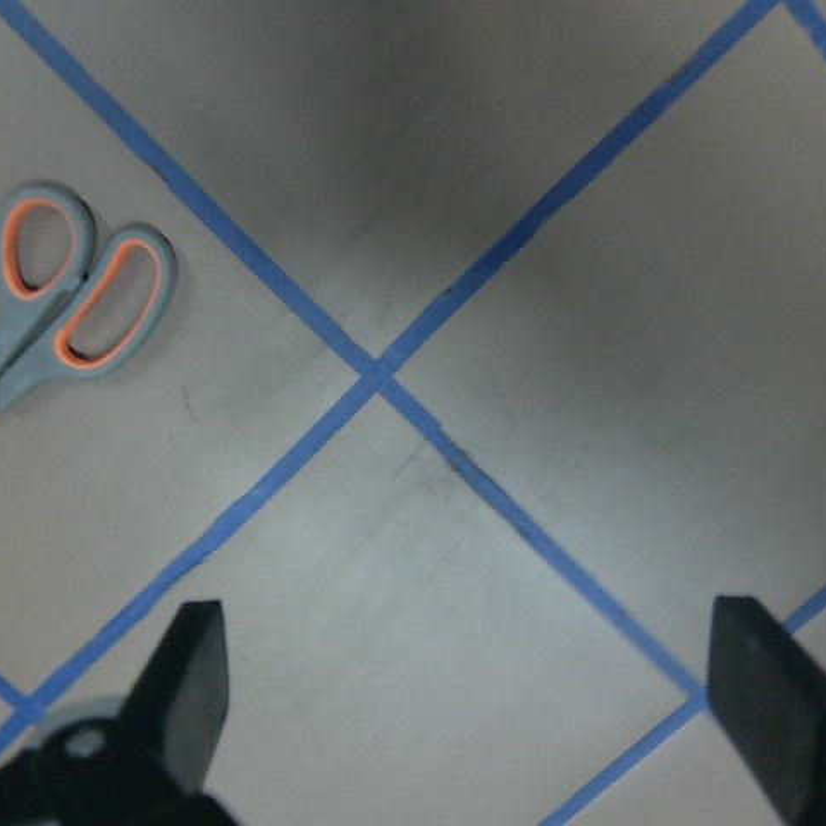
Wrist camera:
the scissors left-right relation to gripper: left
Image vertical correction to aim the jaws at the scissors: up
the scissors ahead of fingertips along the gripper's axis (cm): 20.2
